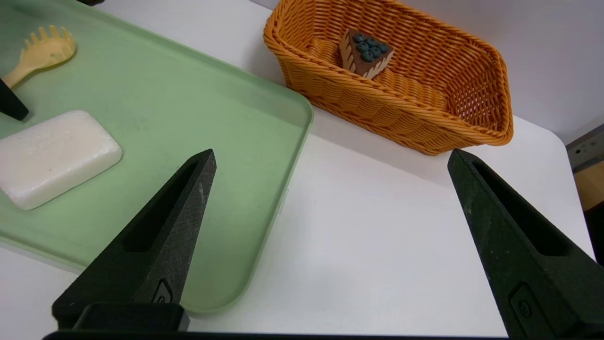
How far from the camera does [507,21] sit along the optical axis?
39.9 centimetres

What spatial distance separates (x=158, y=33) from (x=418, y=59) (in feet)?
1.18

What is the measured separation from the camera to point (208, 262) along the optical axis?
0.27 metres

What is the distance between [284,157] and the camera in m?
0.34

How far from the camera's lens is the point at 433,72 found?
17.78 inches

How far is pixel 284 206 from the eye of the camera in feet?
1.03

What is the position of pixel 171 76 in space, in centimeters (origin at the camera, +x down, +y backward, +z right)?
(-11.3, -36.1, -15.7)

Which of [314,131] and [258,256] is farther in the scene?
[314,131]

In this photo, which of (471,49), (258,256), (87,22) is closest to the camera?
(258,256)

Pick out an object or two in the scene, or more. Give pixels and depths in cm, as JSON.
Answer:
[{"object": "yellow pasta server", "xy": [40, 52], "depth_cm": 32.0}, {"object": "white soap bar", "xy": [54, 153], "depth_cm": 25.3}]

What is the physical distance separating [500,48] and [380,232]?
325 millimetres

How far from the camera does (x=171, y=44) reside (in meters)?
0.38

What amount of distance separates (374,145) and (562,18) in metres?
0.28

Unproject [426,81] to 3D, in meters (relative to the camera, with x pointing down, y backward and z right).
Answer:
(-0.137, -0.462, 0.184)

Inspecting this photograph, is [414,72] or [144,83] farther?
[414,72]

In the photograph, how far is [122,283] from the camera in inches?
2.41

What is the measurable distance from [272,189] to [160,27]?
0.902ft

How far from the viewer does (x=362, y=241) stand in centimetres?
31.5
